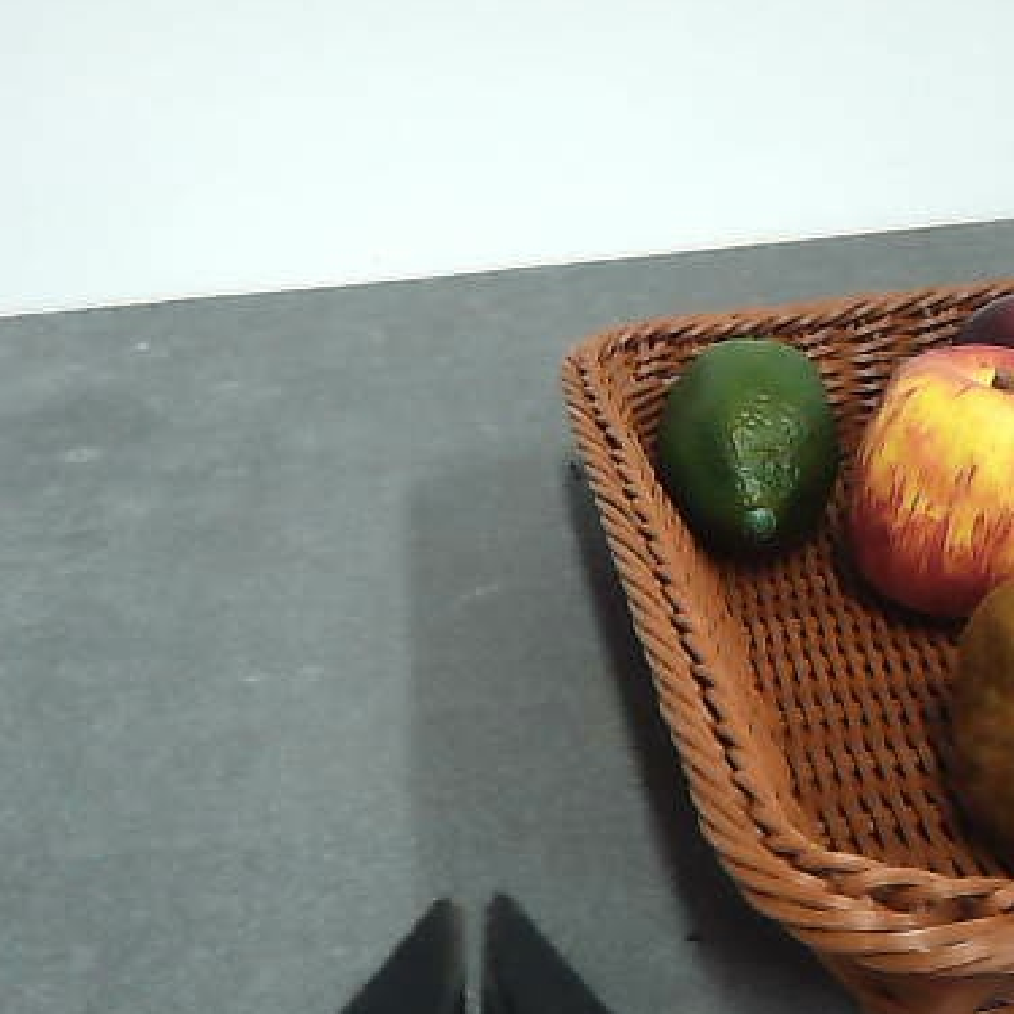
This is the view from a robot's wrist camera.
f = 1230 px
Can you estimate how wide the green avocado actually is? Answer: 2.1 in
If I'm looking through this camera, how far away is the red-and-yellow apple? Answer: 12.2 in
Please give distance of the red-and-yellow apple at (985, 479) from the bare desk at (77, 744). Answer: 10.1 in
